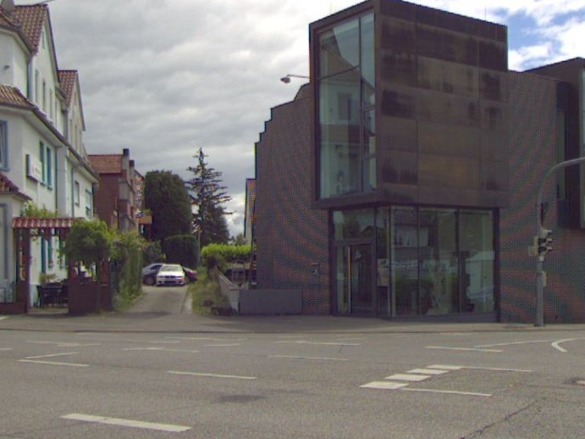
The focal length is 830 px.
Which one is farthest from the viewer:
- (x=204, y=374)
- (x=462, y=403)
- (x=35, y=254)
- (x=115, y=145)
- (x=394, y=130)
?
(x=115, y=145)

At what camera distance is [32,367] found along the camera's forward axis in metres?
10.9

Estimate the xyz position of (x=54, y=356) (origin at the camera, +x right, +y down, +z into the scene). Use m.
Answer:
(-3.59, 1.98, 12.31)

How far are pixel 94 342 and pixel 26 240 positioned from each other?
1954 cm

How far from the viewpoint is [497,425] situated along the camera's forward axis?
7361mm

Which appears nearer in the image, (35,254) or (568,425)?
(568,425)

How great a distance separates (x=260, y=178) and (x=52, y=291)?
10220 mm

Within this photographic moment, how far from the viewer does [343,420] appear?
24.6ft

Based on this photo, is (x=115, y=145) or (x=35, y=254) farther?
(x=115, y=145)

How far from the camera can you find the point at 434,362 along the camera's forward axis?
38.0ft

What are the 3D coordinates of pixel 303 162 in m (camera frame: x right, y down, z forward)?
(0.35, -1.96, 30.32)

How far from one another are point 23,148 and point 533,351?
23.6 metres

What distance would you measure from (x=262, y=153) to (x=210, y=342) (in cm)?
2081

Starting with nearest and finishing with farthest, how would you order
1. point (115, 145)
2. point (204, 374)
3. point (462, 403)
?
point (462, 403) → point (204, 374) → point (115, 145)

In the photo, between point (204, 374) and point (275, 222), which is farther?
point (275, 222)

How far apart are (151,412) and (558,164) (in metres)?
27.8

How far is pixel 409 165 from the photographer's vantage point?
27021 mm

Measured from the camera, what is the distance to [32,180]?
1338 inches

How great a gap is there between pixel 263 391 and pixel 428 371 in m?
2.64

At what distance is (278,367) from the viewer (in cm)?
1120

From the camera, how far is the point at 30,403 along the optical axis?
27.2 ft

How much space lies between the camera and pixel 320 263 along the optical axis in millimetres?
29371

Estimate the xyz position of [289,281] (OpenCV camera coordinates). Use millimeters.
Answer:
(-133, 2187, 30313)
